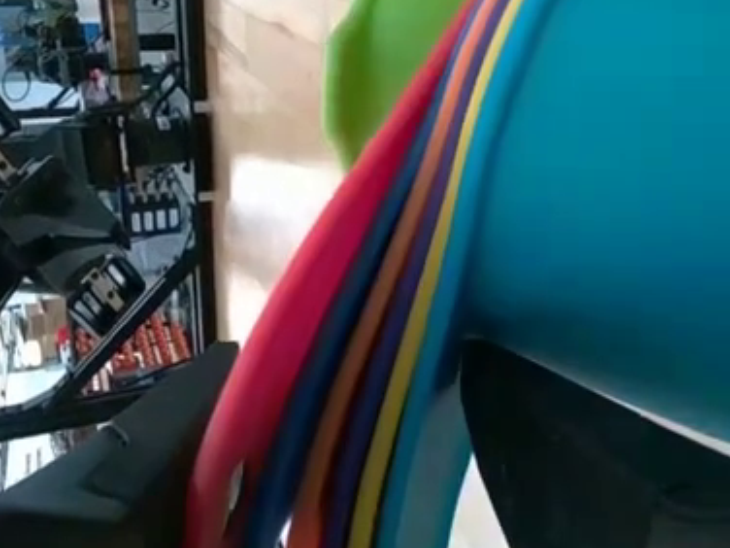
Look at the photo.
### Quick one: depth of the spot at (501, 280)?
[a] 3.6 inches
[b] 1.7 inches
a

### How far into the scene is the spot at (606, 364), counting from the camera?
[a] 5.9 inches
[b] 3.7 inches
b

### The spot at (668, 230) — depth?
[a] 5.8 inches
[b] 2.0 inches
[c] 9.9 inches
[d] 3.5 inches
d

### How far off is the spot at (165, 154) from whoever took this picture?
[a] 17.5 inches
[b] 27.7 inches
b

